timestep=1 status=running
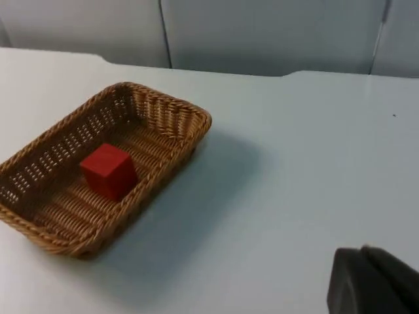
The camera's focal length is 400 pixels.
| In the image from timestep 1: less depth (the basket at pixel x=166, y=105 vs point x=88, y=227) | point x=88, y=227 |
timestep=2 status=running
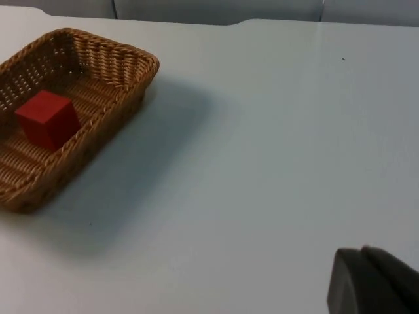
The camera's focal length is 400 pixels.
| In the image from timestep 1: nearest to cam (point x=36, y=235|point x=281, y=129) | point x=36, y=235 |
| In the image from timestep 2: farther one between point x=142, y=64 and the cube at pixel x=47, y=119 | point x=142, y=64 |
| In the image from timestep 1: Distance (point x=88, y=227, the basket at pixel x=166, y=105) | 22.4 cm |
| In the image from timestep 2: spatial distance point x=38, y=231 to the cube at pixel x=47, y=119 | 13.9 cm |
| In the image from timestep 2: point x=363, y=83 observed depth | 62.1 cm |
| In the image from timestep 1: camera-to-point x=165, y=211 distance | 54.8 cm |
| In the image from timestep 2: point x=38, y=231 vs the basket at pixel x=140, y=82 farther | the basket at pixel x=140, y=82 |
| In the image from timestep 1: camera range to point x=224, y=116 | 68.9 cm |
